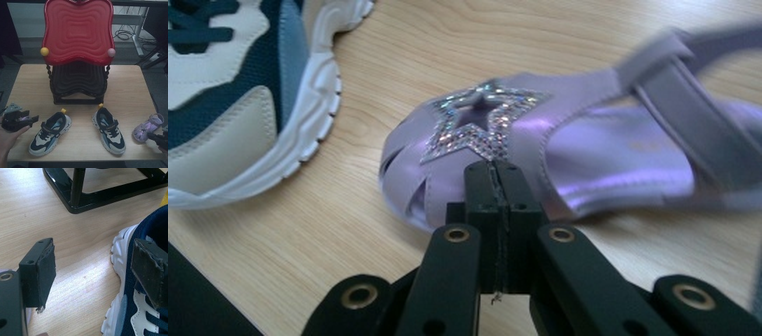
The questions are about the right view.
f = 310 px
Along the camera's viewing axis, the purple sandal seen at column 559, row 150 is 10.4 cm out.
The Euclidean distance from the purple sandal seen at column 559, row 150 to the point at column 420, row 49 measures 14.0 cm.
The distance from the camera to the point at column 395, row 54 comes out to 20.6 cm.
